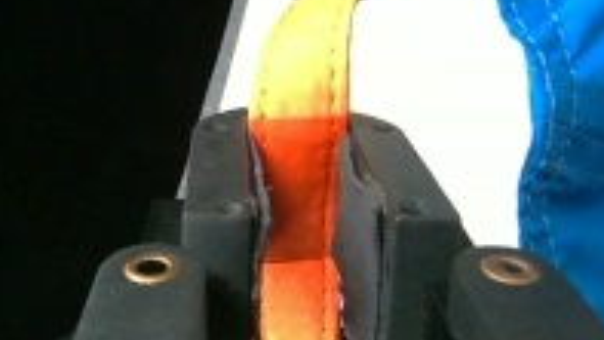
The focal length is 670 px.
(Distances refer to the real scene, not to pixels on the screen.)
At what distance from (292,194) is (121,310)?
47 mm

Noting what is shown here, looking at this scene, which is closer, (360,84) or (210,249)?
(210,249)

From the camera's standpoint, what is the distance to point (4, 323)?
124.7cm

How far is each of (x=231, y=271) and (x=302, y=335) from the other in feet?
0.140

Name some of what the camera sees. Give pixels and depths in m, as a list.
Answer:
- orange strap [308, 154]: 0.104 m

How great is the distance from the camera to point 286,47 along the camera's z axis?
0.098 metres

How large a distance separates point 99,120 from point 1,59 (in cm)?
21.2

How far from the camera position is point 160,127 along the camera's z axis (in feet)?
4.222

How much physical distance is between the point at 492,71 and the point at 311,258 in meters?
0.354

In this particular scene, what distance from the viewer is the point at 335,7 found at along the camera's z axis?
3.87 inches

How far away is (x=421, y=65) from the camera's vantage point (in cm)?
47.7

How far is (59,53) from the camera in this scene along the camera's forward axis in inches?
44.11

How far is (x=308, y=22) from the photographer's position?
0.098 metres

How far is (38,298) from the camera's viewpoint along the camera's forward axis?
1268mm

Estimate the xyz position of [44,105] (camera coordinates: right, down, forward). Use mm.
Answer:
(-458, -114, 1140)

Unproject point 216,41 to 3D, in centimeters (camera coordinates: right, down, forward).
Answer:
(-17.0, -25.4, 128.9)
